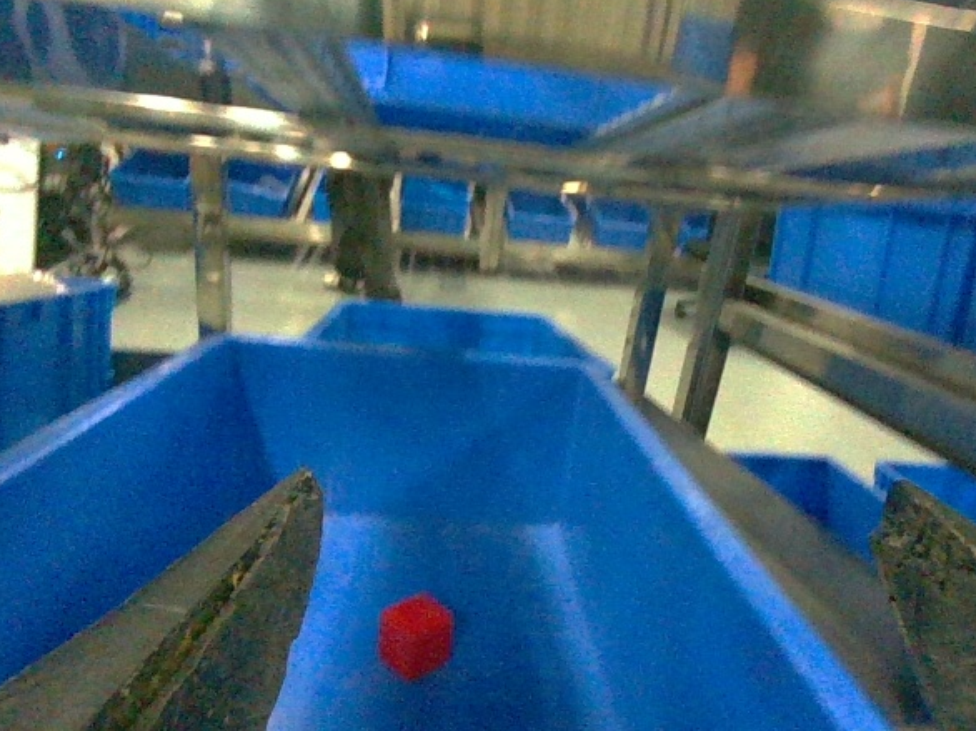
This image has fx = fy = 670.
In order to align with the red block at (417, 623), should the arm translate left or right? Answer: left
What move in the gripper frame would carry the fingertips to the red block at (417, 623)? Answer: 9.4 cm to the left, 30.7 cm down, 21.0 cm forward
